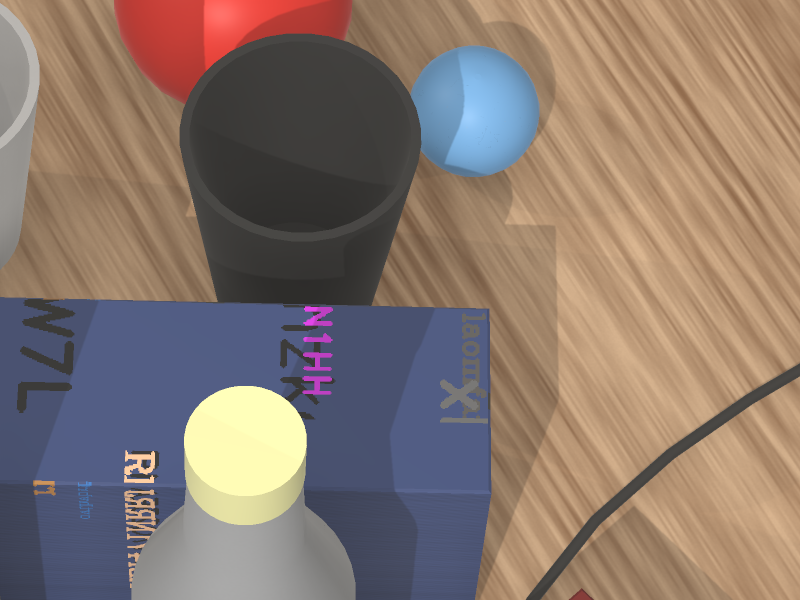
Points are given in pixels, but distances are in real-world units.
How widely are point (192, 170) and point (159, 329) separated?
5.2 centimetres

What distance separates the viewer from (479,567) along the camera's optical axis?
1.070 meters

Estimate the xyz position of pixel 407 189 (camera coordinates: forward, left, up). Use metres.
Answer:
(1.069, -0.002, 0.033)

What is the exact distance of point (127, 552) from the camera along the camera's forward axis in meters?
1.061

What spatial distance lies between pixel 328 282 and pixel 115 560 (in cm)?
10.6

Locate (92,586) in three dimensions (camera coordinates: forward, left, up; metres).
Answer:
(1.083, 0.093, -0.087)

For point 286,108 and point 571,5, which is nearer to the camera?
point 286,108

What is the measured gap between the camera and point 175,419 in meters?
1.030

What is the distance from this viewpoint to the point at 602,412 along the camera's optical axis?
1.141 m

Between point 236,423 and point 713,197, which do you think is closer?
point 236,423

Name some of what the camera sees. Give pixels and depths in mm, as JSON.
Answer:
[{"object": "cup", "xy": [299, 169], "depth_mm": 1140}]

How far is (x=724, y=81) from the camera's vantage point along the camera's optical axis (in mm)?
1201

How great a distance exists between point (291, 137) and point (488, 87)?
6.8 centimetres

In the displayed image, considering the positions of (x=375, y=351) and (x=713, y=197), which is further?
(x=713, y=197)

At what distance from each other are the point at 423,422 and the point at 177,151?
0.613ft

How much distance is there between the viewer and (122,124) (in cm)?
118.3

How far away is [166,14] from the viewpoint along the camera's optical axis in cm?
113.4

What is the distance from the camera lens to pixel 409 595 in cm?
108.9
